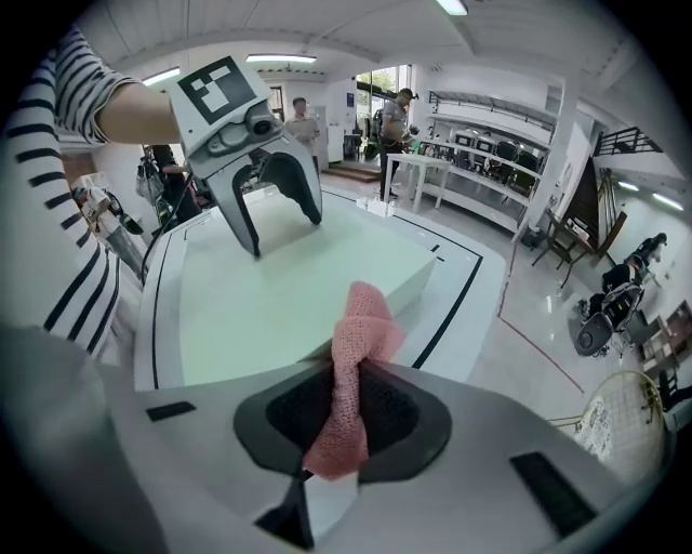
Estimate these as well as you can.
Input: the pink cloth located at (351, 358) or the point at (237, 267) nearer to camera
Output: pink cloth located at (351, 358)
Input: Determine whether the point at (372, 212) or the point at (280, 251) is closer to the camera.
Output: point at (280, 251)
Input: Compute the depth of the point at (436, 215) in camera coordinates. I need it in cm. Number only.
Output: 214.7
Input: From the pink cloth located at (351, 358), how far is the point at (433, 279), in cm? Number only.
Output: 17.9
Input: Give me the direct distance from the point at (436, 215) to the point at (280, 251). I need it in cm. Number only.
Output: 257.5
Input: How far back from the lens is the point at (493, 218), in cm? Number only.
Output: 193.6
